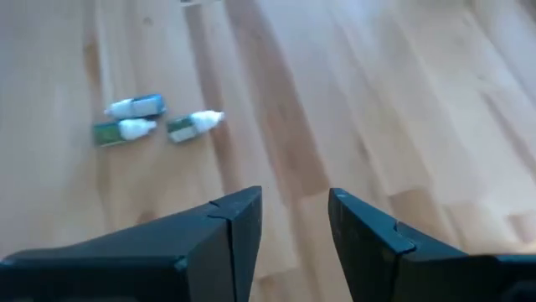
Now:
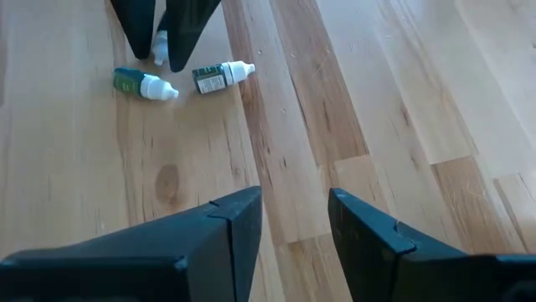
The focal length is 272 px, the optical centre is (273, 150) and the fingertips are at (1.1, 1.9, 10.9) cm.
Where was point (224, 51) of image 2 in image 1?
[196, 102]
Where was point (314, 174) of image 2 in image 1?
[281, 212]
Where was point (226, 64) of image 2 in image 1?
[197, 114]
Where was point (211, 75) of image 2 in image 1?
[182, 126]
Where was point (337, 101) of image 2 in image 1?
[301, 140]
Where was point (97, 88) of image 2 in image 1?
[79, 142]
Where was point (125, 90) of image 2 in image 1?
[105, 139]
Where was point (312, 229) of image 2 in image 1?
[281, 264]
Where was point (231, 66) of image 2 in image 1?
[201, 116]
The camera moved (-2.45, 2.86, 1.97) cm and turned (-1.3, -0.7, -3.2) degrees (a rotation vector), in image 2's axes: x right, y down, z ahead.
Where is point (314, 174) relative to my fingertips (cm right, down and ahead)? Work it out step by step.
Same point in image 1: (281, 212)
Lens distortion: small
With the camera's turn undone = (281, 212) rotated by (1.3, 0.7, 3.2) degrees = (281, 206)
Disparity in x = 281 - 314 = -33 px
Pixels from centre = 281 - 273 = 8 px
Depth = (focal length * move right - pixels from centre * move ahead) / disparity = (272 * (-2.45) - 8 * 1.97) / (-33) = (-666.4 - 15.76) / (-33) = -682.16 / (-33) = 20.7 cm
Right of the camera = (x - centre x) * depth / focal length = (314 - 273) * 20.7 / 272 = 3.1 cm
Down from the camera = (y - centre y) * depth / focal length = (174 - 150) * 20.7 / 272 = 1.8 cm
Offset = (right, down, depth) - fingertips = (3.1, 1.8, 20.7) - (1.1, 1.9, 10.9) = (2.0, -0.1, 9.8) cm
Between the fingers? no
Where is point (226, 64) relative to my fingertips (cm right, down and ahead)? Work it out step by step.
Same point in image 1: (197, 114)
Lens distortion: small
With the camera's turn undone = (197, 114) rotated by (1.3, 0.7, 3.2) degrees = (203, 104)
Disparity in y = 104 - 64 = 40 px
Pixels from centre = 104 - 150 = -46 px
Depth = (focal length * move down - pixels from centre * move ahead) / disparity = (272 * 2.86 - (-46) * 1.97) / 40 = (777.92 - (-90.62)) / 40 = 868.54 / 40 = 21.7 cm
Right of the camera = (x - centre x) * depth / focal length = (226 - 273) * 21.7 / 272 = -3.7 cm
Down from the camera = (y - centre y) * depth / focal length = (64 - 150) * 21.7 / 272 = -6.9 cm
Offset = (right, down, depth) - fingertips = (-3.7, -6.9, 21.7) - (1.1, 1.9, 10.9) = (-4.8, -8.8, 10.8) cm
Between the fingers? no
